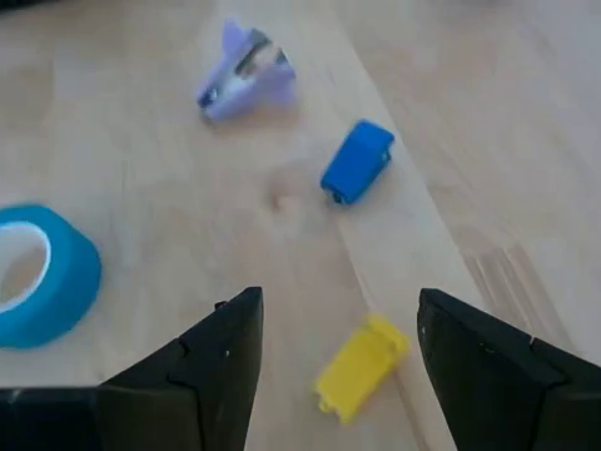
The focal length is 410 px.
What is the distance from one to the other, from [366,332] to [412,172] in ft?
0.29

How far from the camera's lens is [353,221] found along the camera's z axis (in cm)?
19.3

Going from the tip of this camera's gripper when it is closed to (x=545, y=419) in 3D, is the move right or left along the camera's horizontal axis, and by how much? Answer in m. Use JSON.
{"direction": "right", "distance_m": 0.026}

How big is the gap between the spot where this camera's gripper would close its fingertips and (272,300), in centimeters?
7.4

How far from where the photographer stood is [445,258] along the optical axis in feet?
0.59

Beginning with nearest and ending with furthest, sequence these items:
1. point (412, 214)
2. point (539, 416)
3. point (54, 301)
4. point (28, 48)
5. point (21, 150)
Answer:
point (539, 416), point (54, 301), point (412, 214), point (21, 150), point (28, 48)

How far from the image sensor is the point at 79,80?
0.26m

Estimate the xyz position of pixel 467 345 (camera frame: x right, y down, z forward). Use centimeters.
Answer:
(3.3, 2.4, 7.9)

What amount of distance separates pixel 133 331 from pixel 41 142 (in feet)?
0.45

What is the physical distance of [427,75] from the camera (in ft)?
0.76

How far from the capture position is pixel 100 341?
7.02 inches

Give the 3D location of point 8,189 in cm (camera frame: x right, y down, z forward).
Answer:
(-16.3, -2.0, 22.5)

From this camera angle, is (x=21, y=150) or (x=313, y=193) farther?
(x=21, y=150)

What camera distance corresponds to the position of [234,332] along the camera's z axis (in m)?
0.08

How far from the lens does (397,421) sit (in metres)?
0.15

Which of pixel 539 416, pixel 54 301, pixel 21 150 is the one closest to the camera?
pixel 539 416

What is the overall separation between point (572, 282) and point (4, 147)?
0.31m

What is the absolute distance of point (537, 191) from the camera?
0.19 m

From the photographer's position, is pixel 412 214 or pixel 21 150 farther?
pixel 21 150

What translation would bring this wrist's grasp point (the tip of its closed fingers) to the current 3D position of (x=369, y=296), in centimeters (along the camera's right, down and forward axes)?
(2.0, 1.0, 6.6)

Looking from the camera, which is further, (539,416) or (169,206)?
(169,206)

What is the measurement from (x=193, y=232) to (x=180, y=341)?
13.1 cm

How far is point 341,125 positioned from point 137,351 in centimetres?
15.0

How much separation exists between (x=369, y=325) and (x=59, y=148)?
0.664 feet

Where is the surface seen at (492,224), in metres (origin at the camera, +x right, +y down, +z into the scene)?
(0.088, 0.000, 0.184)

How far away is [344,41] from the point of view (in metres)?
0.25

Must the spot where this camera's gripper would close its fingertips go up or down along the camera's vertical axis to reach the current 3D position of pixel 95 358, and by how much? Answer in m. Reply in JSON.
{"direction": "down", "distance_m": 0.038}
